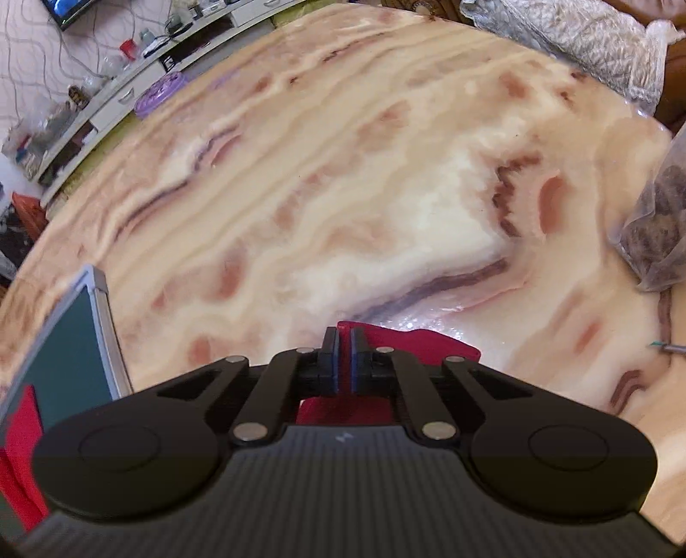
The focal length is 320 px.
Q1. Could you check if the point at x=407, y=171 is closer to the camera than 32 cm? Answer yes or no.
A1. Yes

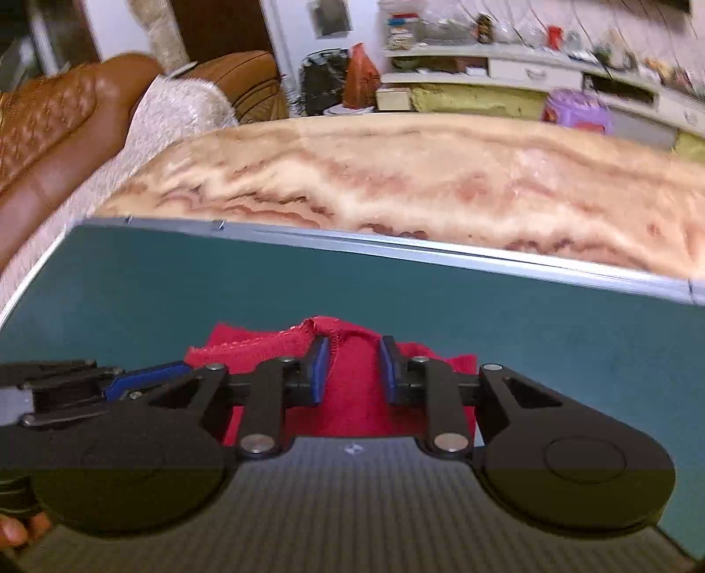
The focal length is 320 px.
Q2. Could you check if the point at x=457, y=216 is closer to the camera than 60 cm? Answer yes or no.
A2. Yes

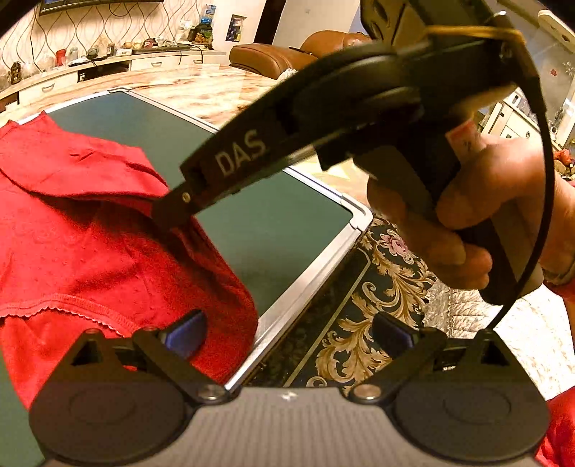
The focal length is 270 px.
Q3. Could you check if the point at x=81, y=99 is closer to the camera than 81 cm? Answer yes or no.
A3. Yes

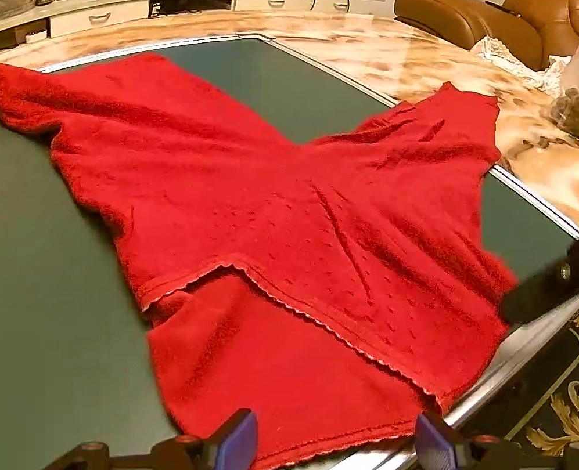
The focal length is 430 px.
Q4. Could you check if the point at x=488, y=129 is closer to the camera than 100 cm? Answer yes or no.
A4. Yes

